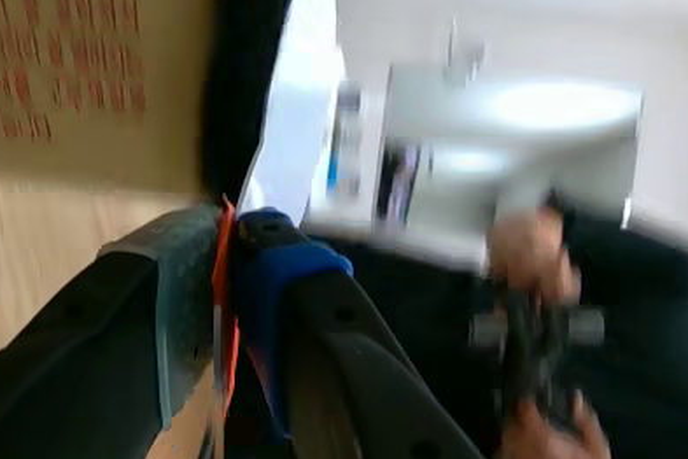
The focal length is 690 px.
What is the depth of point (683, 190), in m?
2.391
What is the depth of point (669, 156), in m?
2.396
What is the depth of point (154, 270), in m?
0.099
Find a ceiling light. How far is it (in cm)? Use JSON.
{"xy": [566, 105], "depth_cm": 260.7}
